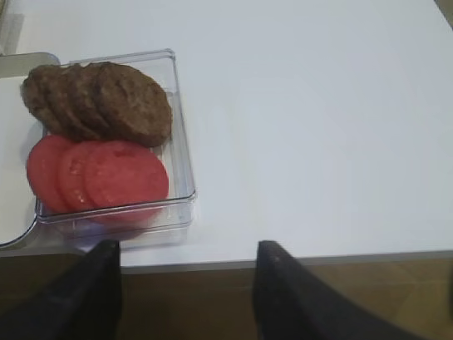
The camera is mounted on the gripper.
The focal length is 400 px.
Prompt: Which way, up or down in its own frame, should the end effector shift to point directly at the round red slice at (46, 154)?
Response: down

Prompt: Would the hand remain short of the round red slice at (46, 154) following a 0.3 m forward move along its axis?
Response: no

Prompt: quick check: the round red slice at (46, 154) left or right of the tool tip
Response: left

